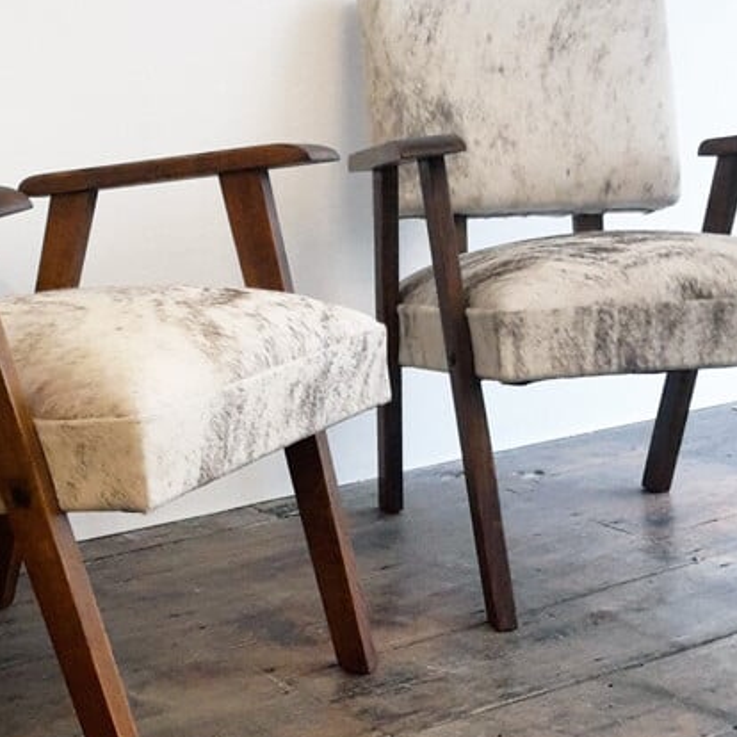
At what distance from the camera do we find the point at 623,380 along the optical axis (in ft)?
11.1

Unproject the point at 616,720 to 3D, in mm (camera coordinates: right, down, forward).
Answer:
(280, 399, 1663)

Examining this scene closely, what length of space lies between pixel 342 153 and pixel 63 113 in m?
0.62

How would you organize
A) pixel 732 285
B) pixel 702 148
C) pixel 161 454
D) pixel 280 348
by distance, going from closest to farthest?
1. pixel 161 454
2. pixel 280 348
3. pixel 732 285
4. pixel 702 148

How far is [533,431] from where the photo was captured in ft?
10.5

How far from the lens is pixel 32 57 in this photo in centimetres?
238

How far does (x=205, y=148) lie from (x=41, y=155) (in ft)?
1.07

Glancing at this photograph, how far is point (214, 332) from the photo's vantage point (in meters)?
1.48

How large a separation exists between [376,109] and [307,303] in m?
0.86

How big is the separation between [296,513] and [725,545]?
29.3 inches

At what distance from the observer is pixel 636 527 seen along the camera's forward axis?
247 cm

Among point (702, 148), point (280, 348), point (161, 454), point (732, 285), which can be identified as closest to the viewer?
point (161, 454)

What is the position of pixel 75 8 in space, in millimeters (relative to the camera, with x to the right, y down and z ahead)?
(-494, -610, 2422)

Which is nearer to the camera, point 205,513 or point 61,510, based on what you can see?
point 61,510

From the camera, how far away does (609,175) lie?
2520 mm

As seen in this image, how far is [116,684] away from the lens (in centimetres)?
137

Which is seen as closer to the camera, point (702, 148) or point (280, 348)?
point (280, 348)

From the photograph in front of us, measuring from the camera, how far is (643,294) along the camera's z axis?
190cm

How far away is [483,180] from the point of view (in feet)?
8.07

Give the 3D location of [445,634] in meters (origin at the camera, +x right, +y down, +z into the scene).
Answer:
(0.10, 0.36, 1.96)

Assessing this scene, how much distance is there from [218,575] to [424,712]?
2.10 feet

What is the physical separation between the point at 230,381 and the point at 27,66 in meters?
1.16

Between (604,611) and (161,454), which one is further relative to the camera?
(604,611)
